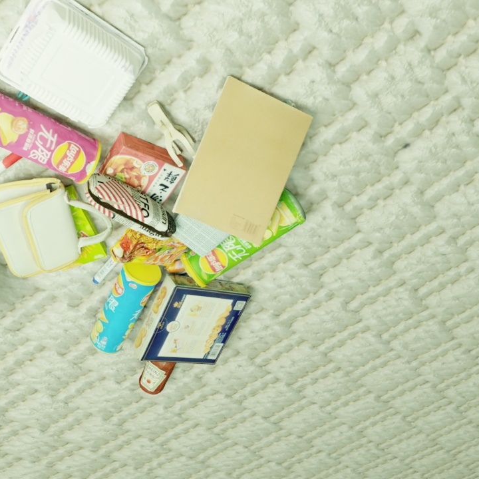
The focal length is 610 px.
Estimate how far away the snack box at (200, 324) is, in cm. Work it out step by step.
Edges: (139, 358), (248, 290)
Actual size across the view ≈ 24.8 cm
Size in pixels = √((248 − 139)² + (358 − 290)²) = 128 px
Depth = focal length × actual size ÷ size in pixels = 610 × 24.8 ÷ 128 = 118.2 cm
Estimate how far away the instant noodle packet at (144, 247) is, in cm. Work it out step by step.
Edges: (114, 244), (187, 250)
Actual size across the view ≈ 12.6 cm
Size in pixels = √((187 − 114)² + (250 − 244)²) = 73 px
Depth = focal length × actual size ÷ size in pixels = 610 × 12.6 ÷ 73 = 105.3 cm
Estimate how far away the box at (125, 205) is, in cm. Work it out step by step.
Edges: (86, 182), (175, 231)
Actual size across the view ≈ 15.3 cm
Size in pixels = √((175 − 86)² + (231 − 182)²) = 102 px
Depth = focal length × actual size ÷ size in pixels = 610 × 15.3 ÷ 102 = 91.5 cm
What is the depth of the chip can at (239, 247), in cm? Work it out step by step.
Edges: (186, 273), (298, 201)
Actual size across the view ≈ 22.9 cm
Size in pixels = √((298 − 186)² + (273 − 201)²) = 133 px
Depth = focal length × actual size ÷ size in pixels = 610 × 22.9 ÷ 133 = 105.0 cm
